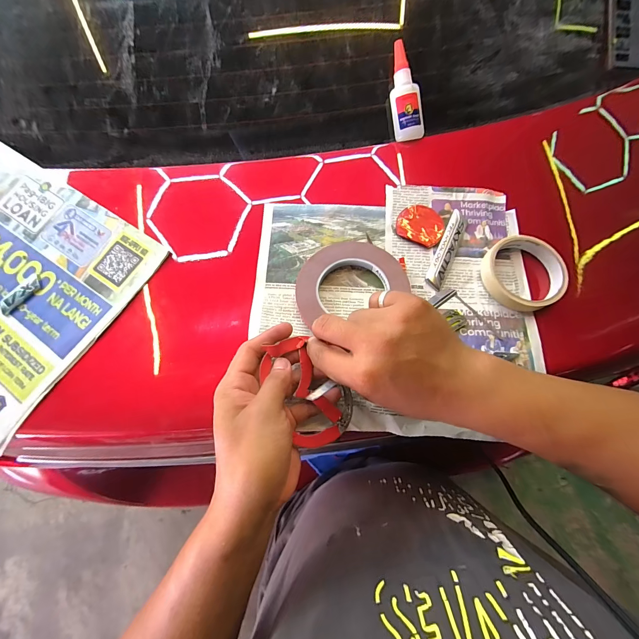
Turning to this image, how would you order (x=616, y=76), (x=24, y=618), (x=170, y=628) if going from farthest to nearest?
(x=24, y=618) → (x=616, y=76) → (x=170, y=628)

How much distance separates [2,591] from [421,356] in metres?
1.991

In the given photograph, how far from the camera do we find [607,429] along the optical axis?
215mm

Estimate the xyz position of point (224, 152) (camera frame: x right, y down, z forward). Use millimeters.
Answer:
(-130, -231, 418)

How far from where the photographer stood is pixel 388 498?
0.331m

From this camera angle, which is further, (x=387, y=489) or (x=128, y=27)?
(x=128, y=27)

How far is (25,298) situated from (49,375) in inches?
4.34

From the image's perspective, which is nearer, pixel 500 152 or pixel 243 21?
pixel 243 21

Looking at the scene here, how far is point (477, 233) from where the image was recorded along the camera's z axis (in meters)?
0.377

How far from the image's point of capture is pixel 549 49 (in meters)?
0.442

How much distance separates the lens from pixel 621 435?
0.212 metres

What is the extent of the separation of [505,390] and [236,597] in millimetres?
267

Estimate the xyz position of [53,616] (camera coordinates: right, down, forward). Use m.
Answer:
(-1.061, 1.183, 1.208)

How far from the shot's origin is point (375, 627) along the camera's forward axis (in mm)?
207

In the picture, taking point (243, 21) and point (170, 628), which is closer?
point (170, 628)

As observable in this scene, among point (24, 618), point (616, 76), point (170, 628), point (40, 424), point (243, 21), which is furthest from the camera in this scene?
point (24, 618)

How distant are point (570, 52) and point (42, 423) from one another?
0.845 meters

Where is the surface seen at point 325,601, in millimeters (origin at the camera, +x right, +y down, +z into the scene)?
(5, 218, 234)

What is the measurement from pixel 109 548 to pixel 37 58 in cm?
160.4

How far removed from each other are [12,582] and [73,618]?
303 millimetres

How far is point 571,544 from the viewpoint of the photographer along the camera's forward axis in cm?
119.7

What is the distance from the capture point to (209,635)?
0.754 ft

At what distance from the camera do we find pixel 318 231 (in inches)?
14.89
